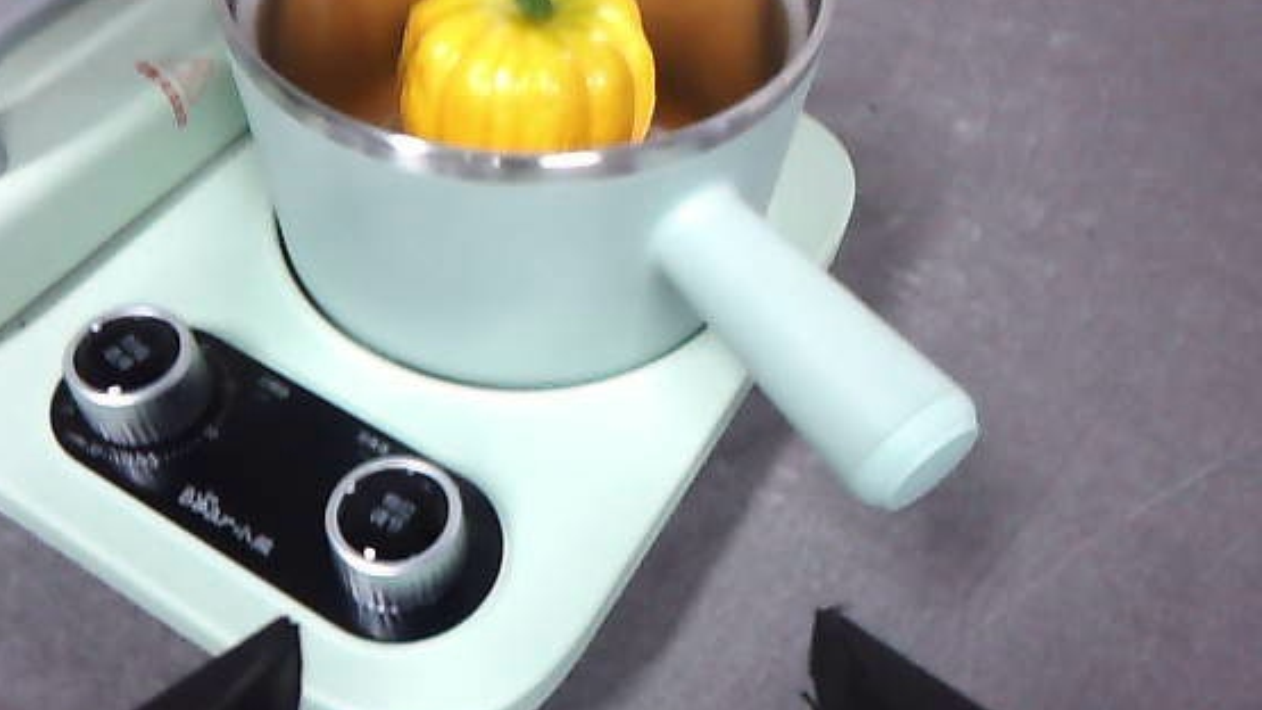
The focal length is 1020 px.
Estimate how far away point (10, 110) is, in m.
0.292
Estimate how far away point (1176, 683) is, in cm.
30.7
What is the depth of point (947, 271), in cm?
39.9
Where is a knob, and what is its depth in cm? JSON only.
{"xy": [137, 376], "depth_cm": 26.4}
